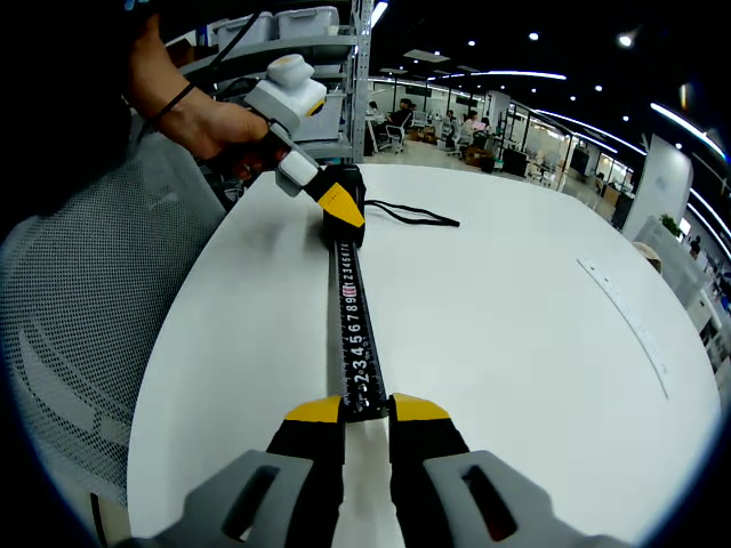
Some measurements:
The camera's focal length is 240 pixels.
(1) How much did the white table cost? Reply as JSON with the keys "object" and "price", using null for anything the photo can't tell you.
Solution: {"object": "white table", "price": null}
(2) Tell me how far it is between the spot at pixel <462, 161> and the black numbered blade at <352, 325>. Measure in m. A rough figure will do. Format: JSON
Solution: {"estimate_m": 4.90}
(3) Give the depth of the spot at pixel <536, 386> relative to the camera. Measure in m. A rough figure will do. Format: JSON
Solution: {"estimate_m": 0.15}
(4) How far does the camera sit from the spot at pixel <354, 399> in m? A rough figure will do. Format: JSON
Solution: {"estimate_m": 0.11}
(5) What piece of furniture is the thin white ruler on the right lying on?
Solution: A white table
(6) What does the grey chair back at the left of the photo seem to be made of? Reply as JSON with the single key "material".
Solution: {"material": "mesh fabric"}
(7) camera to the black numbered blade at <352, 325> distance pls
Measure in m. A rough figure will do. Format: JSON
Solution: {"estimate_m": 0.16}
